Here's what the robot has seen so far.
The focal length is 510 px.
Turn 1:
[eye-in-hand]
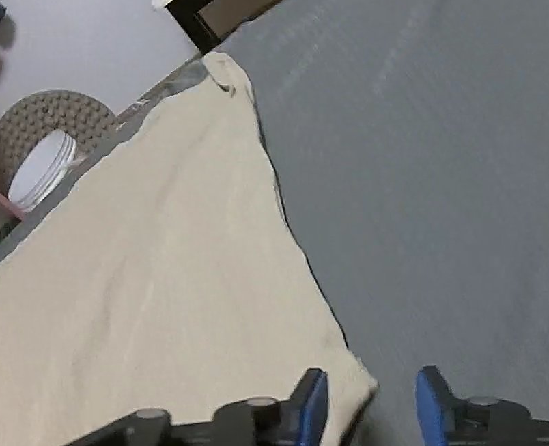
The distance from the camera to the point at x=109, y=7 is 1435 mm.
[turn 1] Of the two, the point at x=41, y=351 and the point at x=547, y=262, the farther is the point at x=41, y=351.
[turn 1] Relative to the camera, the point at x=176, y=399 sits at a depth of 241 mm.
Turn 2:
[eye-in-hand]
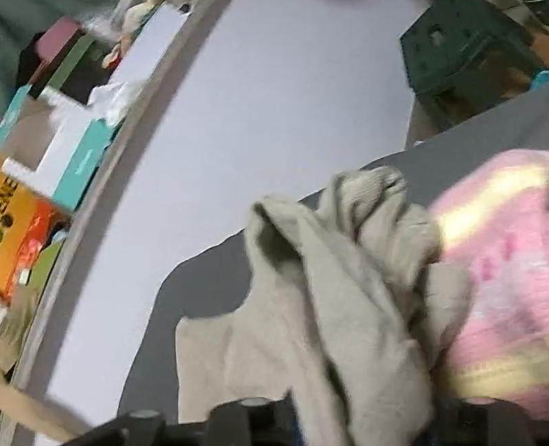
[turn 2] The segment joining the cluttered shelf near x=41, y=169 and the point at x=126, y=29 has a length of 370 mm.
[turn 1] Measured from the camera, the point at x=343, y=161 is 261 mm away.
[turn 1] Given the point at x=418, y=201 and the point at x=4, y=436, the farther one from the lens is the point at x=4, y=436.
